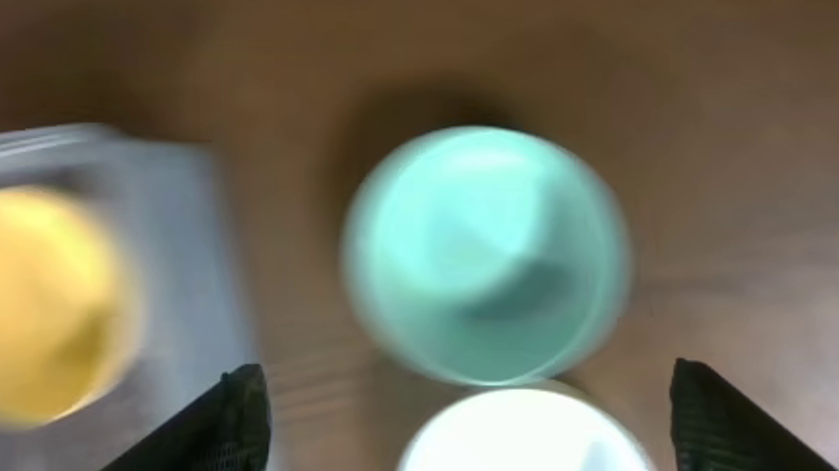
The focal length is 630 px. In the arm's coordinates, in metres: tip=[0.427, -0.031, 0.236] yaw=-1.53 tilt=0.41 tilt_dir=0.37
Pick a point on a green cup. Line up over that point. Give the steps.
Green cup: pixel (485, 230)
Where the gripper would land: (522, 216)
Error right in the picture ≈ -0.019 m
Error up in the picture ≈ -0.008 m
Picture right, in the arm's axes = (cos(yaw), sin(yaw)) = (cos(-1.53), sin(-1.53)) = (0.041, -0.999)
Picture up, in the arm's axes = (-sin(yaw), cos(yaw)) = (0.999, 0.041)
Move = error right × picture right + error up × picture up = -0.019 × (0.041, -0.999) + (-0.008) × (0.999, 0.041) = (-0.009, 0.019) m
New position = tip + move = (0.427, -0.031) + (-0.009, 0.019) = (0.418, -0.012) m
Length of the move = √((-0.009)² + 0.019²) = 0.021 m
Lined up to begin with (within 0.02 m)? 0.021 ≥ 0.02, so no
